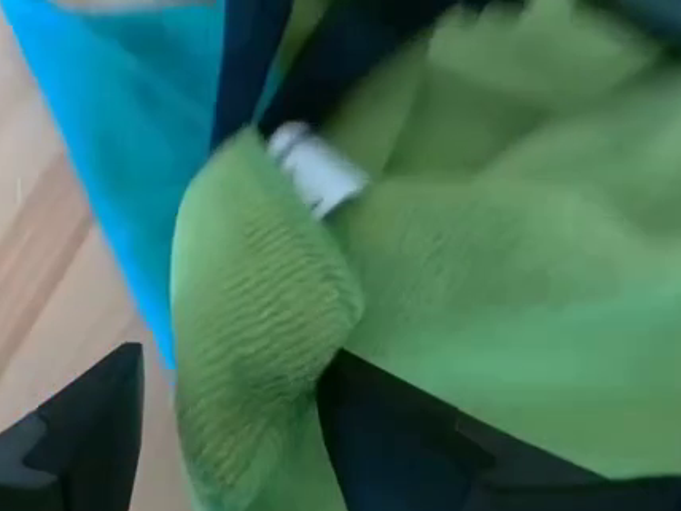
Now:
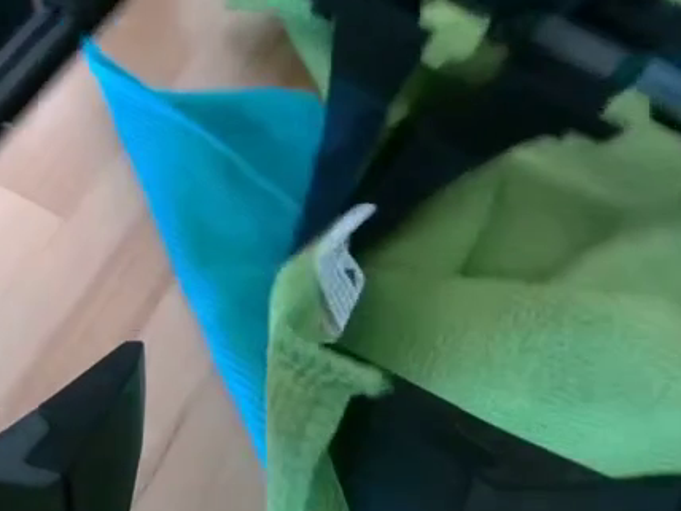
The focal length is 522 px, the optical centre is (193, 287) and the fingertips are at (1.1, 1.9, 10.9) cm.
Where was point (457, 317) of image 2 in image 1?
[398, 220]
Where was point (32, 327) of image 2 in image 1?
out of view
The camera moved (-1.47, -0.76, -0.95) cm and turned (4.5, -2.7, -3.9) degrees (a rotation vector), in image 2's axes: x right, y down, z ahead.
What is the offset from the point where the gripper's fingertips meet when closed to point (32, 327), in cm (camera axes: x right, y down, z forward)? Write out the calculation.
Same point in image 1: out of view, so can't triangulate
Estimated depth ≈ 16.8 cm
Right of the camera = (x - centre x) · depth / focal length = (32 - 193) · 16.8 / 522 = -5.2 cm
Down from the camera = (y - centre y) · depth / focal length = (327 - 287) · 16.8 / 522 = 1.3 cm
From the fingertips = (right, down, depth) - fingertips = (-5.2, 1.3, 16.8) - (1.1, 1.9, 10.9) = (-6.3, -0.6, 5.9) cm
Between the fingers? no
